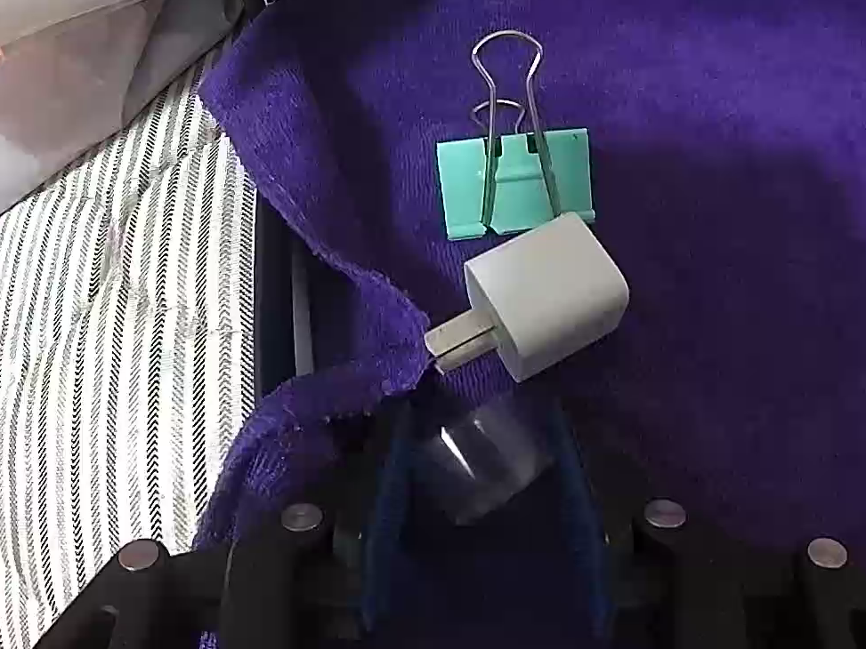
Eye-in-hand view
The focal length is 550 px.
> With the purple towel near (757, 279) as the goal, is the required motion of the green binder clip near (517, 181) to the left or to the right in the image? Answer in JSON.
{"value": "right"}
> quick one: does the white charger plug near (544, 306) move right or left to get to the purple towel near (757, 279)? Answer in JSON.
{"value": "right"}
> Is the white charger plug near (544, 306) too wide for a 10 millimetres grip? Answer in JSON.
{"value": true}
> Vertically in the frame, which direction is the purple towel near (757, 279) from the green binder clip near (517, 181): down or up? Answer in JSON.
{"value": "down"}
